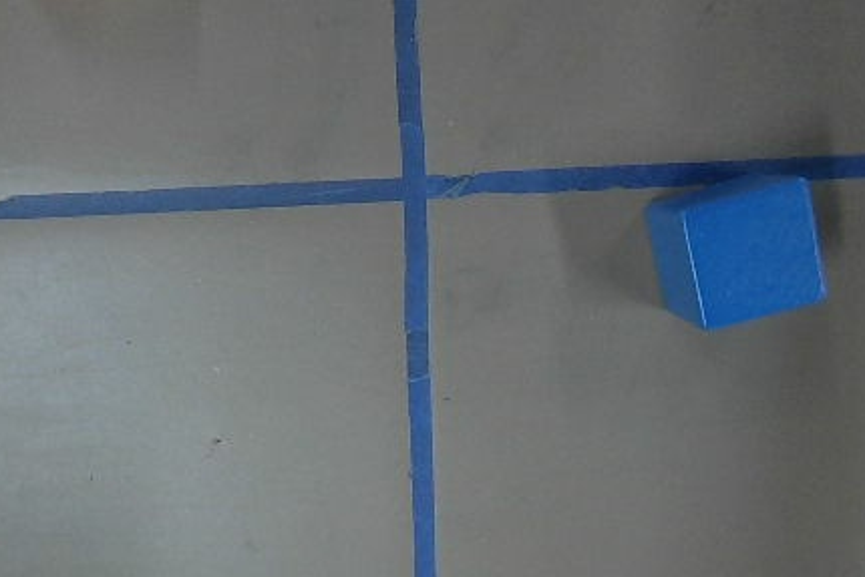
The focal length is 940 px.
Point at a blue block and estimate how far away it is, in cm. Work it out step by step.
Pixel: (735, 244)
Opposite edges: (658, 268), (815, 233)
Apparent span = sqrt((815 - 658)^2 + (268 - 233)^2) = 161 px
True span ≈ 6.1 cm
Distance = focal length * true span / apparent span = 940 * 6.1 / 161 = 35.6 cm
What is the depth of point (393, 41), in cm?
38.7
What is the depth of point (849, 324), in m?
0.412
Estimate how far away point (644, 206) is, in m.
0.401
